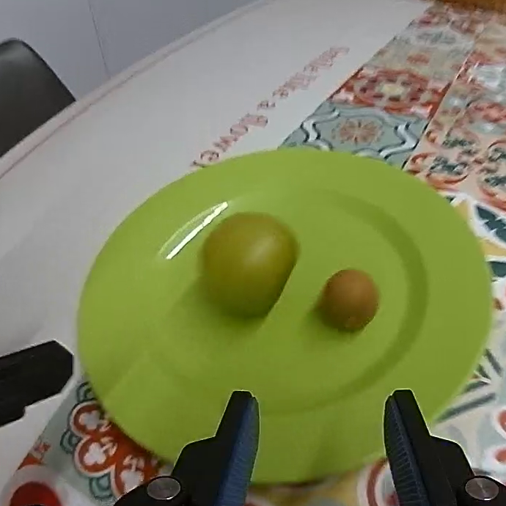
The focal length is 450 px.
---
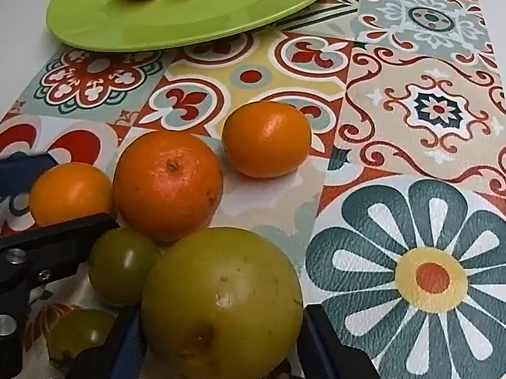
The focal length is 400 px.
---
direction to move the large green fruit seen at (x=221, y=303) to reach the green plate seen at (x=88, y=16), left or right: left
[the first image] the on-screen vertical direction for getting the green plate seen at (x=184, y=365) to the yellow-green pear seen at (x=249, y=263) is up
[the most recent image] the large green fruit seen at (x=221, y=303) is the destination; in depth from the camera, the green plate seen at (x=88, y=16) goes closer
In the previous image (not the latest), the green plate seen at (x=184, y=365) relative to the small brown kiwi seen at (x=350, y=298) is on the left.
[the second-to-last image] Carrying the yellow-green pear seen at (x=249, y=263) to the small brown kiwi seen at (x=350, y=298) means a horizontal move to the right in the frame.
